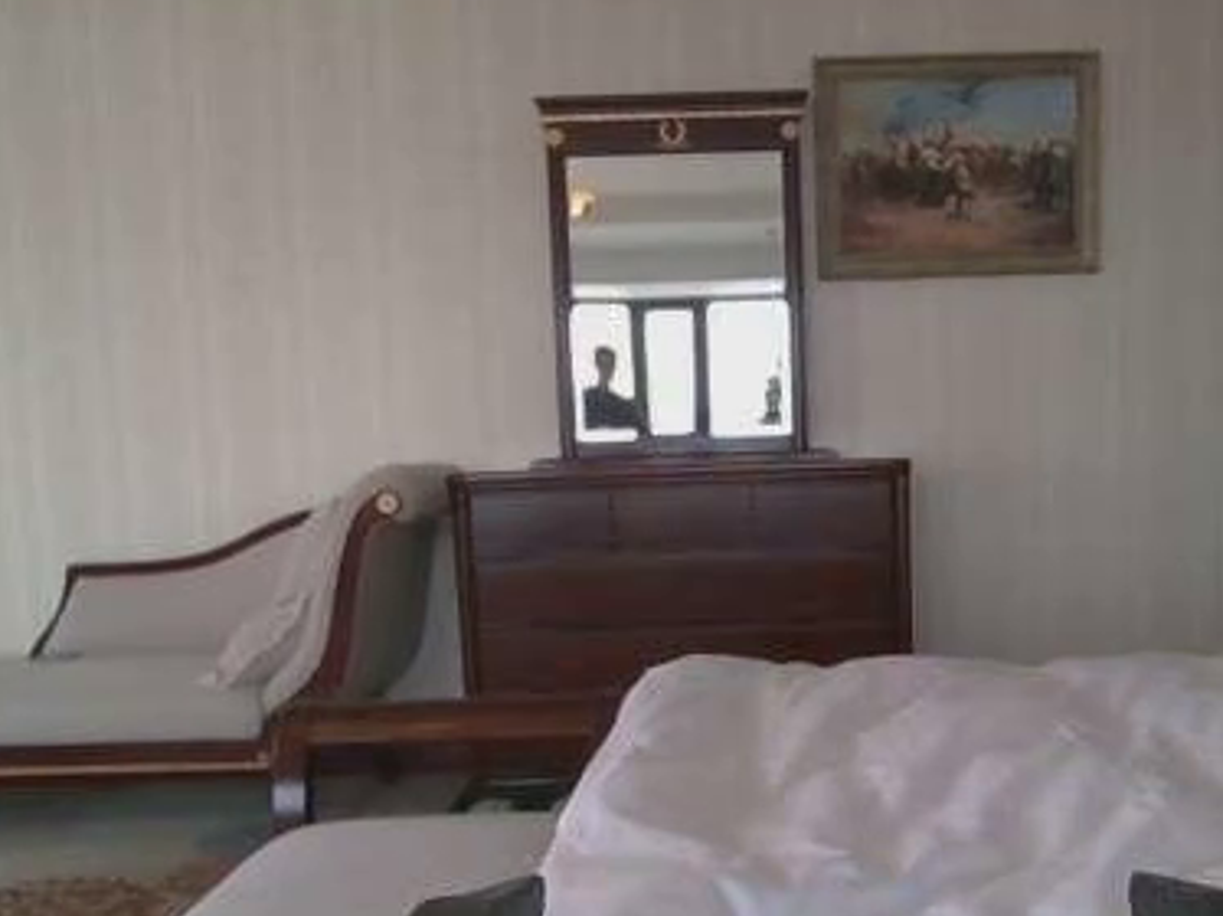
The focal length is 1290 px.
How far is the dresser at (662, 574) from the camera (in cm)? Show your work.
Actual span ≈ 112.2 cm
Edges: (458, 581), (905, 567)
Apparent span = √((905 - 458)² + (581 - 567)²) = 447 px
Distance = focal length × actual span / apparent span = 1290 × 112.2 / 447 = 323.8 cm
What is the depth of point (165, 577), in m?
3.513
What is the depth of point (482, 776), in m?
3.350
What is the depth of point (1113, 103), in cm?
361.2
